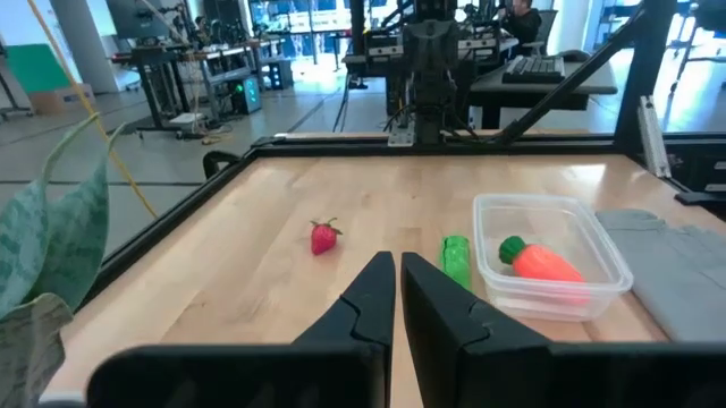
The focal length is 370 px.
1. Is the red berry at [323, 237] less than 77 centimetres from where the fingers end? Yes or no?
yes
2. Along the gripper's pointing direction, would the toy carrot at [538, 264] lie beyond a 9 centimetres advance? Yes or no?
yes
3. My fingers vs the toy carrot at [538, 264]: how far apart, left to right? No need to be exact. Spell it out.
fifteen centimetres to the right
